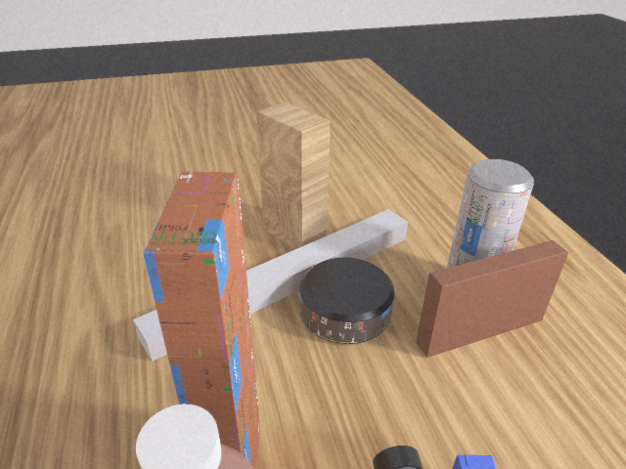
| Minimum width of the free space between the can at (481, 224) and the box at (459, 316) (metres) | 0.012 |
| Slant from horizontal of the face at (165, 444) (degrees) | 0 |
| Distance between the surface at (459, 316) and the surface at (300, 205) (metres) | 0.188 |
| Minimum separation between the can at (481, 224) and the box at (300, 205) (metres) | 0.135 |
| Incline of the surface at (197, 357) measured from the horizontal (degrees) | 90 |
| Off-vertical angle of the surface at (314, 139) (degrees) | 0 |
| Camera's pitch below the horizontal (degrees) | 36 |
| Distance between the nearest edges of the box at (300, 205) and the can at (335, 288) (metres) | 0.053 |
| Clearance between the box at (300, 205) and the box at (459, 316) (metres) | 0.160 |
